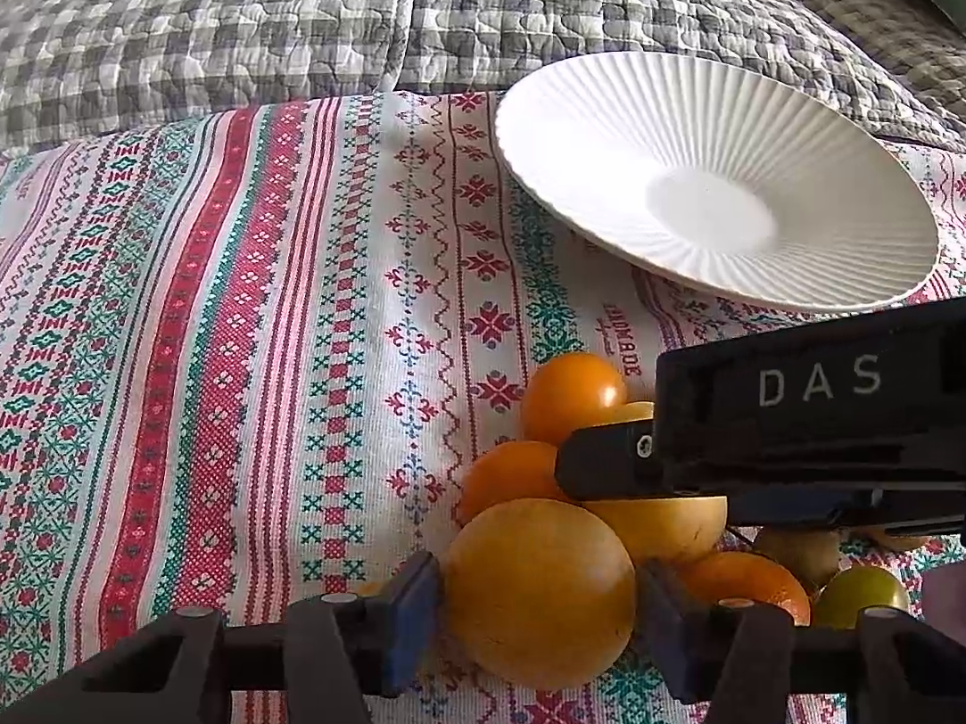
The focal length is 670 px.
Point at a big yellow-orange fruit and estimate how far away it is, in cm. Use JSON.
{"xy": [540, 582], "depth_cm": 13.8}
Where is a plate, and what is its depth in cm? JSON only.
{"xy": [714, 176], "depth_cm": 31.7}
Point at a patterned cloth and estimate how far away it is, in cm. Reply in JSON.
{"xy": [218, 361], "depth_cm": 21.5}
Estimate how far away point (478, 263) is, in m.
0.253
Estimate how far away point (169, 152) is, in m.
0.291
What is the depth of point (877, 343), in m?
0.074
